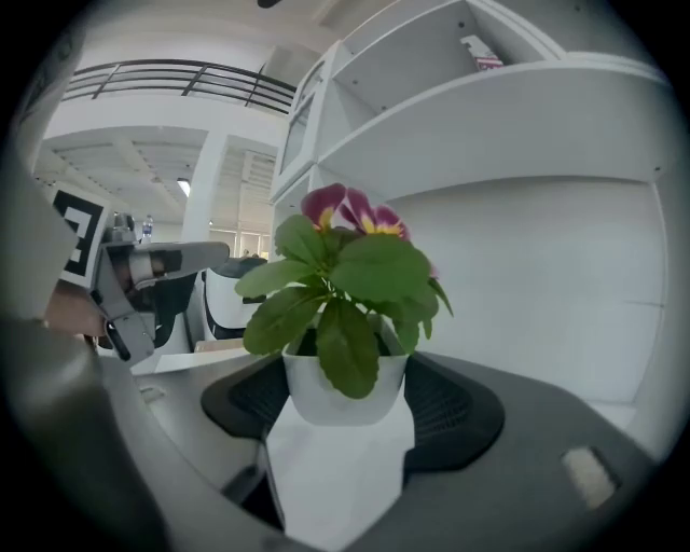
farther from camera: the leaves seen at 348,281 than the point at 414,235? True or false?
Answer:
False
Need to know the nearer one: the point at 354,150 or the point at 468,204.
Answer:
point at 354,150
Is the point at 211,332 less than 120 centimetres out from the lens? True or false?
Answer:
True
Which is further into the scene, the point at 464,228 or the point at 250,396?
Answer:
point at 464,228
